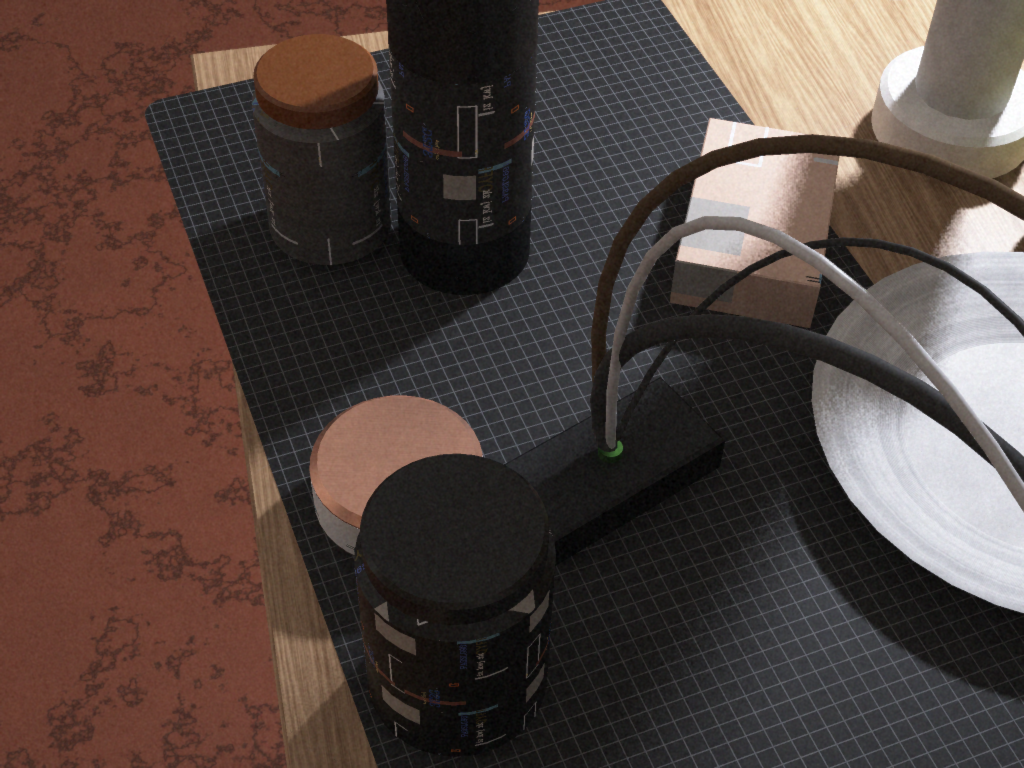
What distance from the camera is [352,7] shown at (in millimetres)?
2358

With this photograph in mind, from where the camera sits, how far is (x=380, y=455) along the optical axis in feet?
2.432

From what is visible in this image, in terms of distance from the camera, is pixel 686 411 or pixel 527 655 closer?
pixel 527 655

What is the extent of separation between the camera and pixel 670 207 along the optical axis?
910 millimetres

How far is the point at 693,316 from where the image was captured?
0.650 m

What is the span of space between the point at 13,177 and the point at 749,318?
1.687 metres

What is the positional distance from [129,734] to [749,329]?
1.123 metres

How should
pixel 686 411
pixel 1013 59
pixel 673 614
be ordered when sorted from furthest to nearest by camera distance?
1. pixel 1013 59
2. pixel 686 411
3. pixel 673 614

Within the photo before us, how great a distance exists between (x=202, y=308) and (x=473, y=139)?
1226 millimetres

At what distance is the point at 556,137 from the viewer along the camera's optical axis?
0.950 m

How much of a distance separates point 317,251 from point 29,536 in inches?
38.84

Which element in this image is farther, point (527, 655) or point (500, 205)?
point (500, 205)

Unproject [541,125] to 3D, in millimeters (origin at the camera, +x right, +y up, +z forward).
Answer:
(19, 163, 957)

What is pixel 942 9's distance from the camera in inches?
34.69

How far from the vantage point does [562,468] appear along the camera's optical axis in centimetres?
74.9

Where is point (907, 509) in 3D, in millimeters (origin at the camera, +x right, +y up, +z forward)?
(197, -62, 754)

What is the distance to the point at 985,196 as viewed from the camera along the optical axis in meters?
0.531

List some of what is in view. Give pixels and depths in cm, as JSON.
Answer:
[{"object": "jar", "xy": [322, 148], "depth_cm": 80.0}]
